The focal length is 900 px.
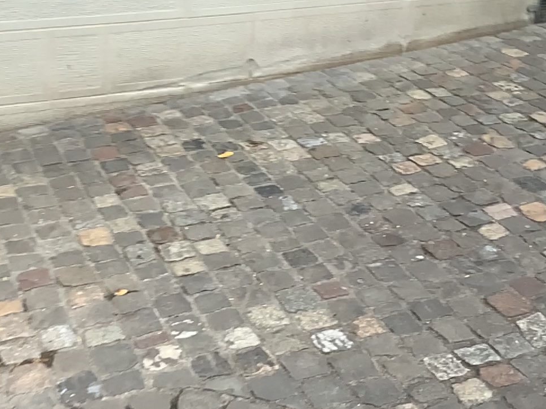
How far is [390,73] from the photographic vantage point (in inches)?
158

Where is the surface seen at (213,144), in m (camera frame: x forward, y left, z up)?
(3.32, 0.22, 0.22)

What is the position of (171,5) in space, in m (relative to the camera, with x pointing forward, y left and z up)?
(3.60, 0.41, 0.79)

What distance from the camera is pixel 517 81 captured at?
3924 millimetres

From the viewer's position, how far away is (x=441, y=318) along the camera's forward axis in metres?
2.37

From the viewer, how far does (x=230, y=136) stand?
11.1 feet

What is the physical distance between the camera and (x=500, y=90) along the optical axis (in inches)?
151

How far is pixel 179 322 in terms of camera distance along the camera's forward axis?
7.63 ft

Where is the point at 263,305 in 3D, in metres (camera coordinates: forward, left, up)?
(2.41, 0.02, -0.27)

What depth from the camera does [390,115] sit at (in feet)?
11.8

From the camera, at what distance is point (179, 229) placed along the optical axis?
109 inches

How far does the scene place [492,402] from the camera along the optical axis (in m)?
2.07
